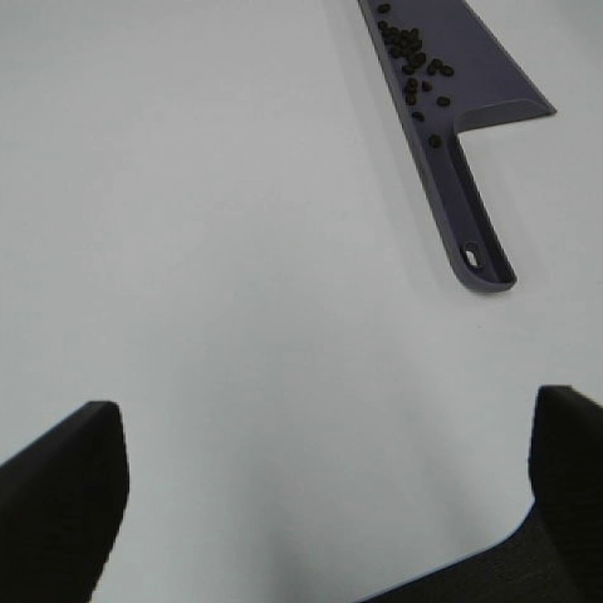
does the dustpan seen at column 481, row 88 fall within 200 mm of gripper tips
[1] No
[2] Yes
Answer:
1
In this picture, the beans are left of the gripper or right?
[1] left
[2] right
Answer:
2
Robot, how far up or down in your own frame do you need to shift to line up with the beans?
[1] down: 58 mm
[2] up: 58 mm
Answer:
2
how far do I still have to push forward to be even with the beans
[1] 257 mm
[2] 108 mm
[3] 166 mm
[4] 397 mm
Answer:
4
